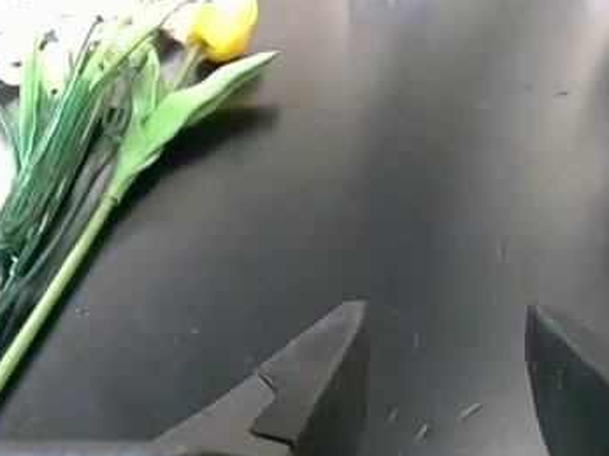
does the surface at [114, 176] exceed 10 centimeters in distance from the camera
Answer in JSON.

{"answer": true}

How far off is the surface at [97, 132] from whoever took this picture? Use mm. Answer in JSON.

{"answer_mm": 276}

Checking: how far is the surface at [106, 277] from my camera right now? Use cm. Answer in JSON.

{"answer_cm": 22.3}

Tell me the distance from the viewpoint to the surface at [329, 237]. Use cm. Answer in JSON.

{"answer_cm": 23.0}

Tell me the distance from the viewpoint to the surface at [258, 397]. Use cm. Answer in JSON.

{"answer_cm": 6.9}

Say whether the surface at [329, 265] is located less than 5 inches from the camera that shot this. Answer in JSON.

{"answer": false}

